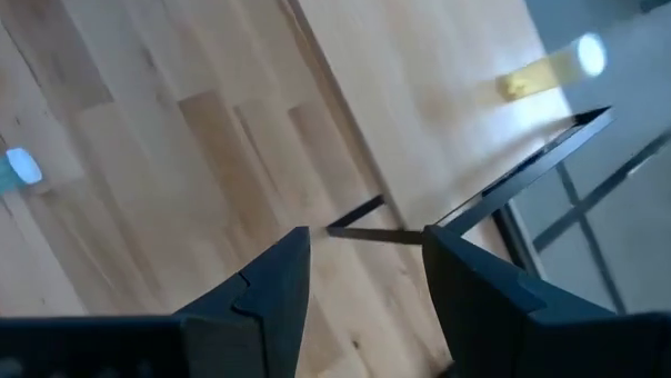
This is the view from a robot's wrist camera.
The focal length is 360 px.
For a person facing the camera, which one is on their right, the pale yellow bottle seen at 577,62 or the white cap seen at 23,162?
the white cap
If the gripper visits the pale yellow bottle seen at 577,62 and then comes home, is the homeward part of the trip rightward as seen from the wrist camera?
no
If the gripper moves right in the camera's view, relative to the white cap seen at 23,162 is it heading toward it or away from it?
away from it
